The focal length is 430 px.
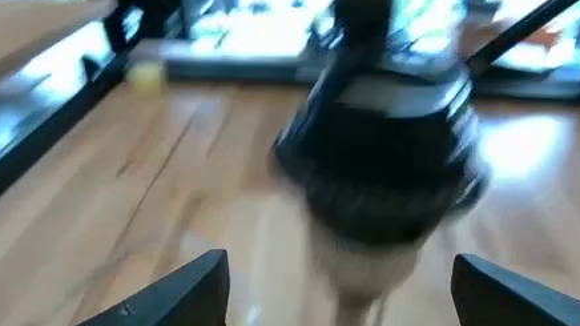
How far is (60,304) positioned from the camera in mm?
321

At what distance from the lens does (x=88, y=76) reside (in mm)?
645

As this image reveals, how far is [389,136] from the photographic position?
10.5cm

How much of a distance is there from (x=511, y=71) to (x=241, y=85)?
0.439 metres

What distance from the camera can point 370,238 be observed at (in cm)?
10.9

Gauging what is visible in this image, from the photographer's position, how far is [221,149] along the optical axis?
52.1 centimetres

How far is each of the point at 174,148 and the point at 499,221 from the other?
1.200 ft

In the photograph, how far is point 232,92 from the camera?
665 millimetres

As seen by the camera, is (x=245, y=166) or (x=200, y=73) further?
(x=200, y=73)

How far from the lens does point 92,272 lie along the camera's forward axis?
1.146ft

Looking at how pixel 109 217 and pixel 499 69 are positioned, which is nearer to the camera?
pixel 109 217

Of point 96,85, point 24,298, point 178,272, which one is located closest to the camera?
point 178,272

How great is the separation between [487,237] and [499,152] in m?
0.170

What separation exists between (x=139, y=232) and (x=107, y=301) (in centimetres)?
8.0

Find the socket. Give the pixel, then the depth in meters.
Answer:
[378,153], 0.105 meters

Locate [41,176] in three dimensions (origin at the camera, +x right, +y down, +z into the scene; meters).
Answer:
(-0.269, 0.015, 0.465)

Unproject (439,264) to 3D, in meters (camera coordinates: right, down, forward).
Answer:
(0.129, 0.087, 0.365)

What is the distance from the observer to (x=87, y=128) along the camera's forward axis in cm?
56.1
